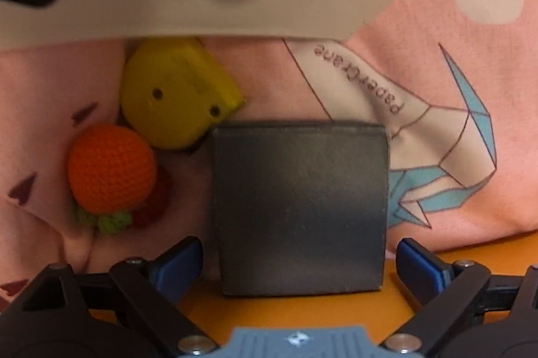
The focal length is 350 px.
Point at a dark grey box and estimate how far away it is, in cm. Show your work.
Pixel: (302, 205)
Opposite edges: (210, 209), (387, 209)
Span in the image = 387 - 210 = 177 px
True span ~ 7.3 cm
Depth = focal length * true span / span in the image = 350 * 7.3 / 177 = 14.4 cm
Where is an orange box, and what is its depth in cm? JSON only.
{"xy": [518, 261], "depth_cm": 15.9}
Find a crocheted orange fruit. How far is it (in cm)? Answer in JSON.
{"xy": [112, 172], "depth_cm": 12.7}
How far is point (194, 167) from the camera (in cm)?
16.3
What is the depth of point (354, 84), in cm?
15.2
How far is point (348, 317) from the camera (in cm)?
13.0
